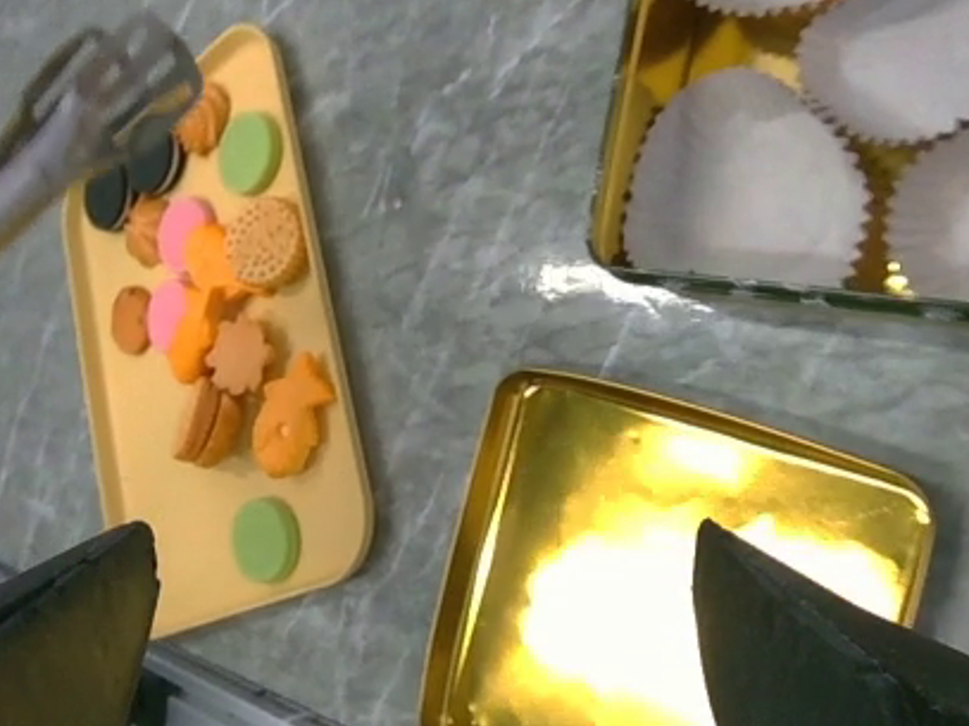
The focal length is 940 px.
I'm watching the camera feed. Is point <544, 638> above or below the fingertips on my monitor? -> below
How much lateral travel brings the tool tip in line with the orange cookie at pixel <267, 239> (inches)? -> left by 3.6 inches
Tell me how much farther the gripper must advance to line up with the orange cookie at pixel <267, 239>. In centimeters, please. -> 29.9 centimeters
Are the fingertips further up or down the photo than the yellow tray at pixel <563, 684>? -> up
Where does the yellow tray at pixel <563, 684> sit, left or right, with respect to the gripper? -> right
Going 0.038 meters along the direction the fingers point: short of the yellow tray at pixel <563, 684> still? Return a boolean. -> true
